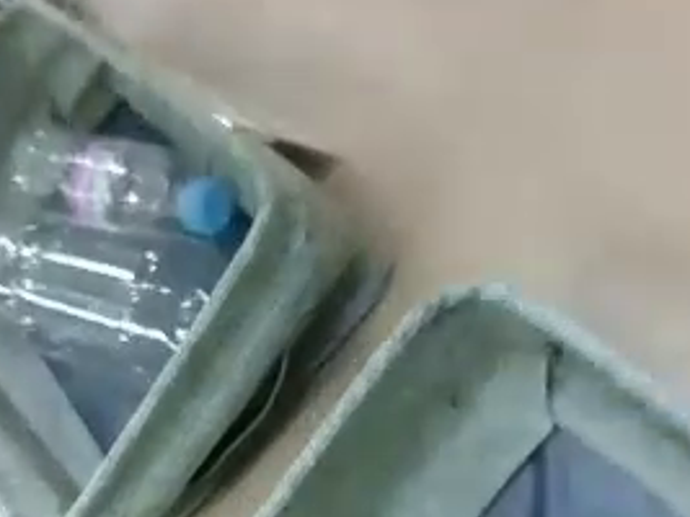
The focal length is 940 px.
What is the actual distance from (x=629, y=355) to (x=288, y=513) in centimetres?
16.4

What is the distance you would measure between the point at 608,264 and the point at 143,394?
0.265 m

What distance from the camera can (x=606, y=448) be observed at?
1.233ft

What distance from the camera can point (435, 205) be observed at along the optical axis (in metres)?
0.482

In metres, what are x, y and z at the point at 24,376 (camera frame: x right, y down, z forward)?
(-0.202, 0.072, 0.565)

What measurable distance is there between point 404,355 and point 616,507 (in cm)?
11.1

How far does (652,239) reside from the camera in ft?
1.365

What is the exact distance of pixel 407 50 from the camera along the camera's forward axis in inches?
20.95

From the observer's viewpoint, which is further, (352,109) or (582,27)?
(352,109)

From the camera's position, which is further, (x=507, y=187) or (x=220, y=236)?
(x=220, y=236)

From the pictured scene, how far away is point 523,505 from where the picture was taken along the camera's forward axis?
0.386 m

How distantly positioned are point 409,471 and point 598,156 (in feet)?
0.584

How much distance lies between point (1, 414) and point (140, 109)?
0.708 ft

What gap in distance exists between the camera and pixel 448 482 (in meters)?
0.399

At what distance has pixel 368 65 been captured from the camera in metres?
0.542

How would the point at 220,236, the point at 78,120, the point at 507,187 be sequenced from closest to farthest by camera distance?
the point at 507,187
the point at 220,236
the point at 78,120

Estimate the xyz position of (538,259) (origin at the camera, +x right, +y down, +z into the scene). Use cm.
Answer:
(9.2, 0.0, 44.0)

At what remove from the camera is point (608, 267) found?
0.421m

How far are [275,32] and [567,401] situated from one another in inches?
12.71

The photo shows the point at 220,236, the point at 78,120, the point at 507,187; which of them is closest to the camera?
the point at 507,187

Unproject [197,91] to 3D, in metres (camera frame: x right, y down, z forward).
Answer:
(-0.083, -0.096, 0.528)

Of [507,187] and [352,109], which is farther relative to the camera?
[352,109]

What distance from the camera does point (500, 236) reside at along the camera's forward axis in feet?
1.495
